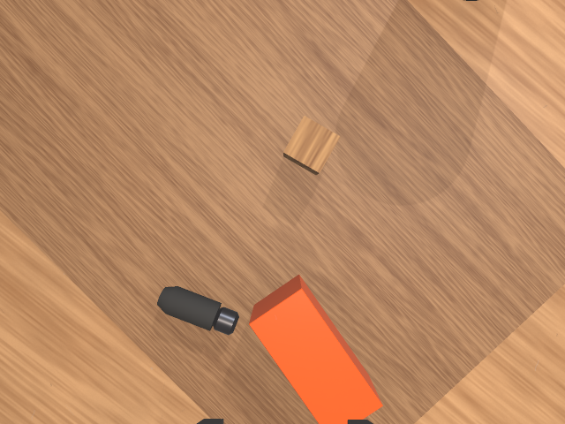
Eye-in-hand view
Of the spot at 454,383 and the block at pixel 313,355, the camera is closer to the block at pixel 313,355.
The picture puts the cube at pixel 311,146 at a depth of 8.3 inches.
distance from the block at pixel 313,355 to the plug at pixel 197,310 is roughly 3.0 inches
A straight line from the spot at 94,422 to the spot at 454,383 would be 9.6 inches long.
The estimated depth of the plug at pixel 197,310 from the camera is 8.8 inches.
